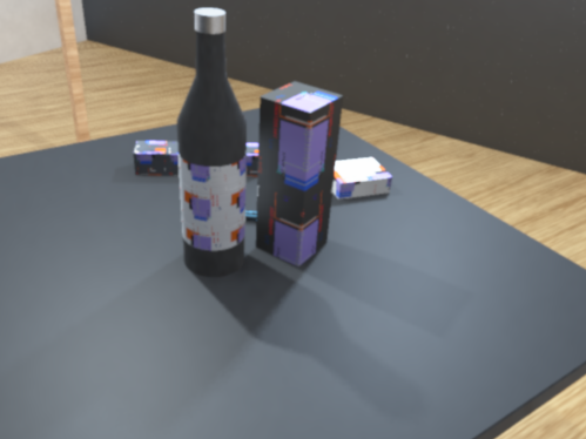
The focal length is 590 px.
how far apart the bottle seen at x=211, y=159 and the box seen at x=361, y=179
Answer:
326 millimeters
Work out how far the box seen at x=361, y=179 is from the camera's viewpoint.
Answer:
902 millimeters
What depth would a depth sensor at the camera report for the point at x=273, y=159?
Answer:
698 millimeters
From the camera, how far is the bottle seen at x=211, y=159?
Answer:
637 millimeters
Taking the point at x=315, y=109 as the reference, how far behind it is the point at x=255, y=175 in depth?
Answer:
298 millimeters
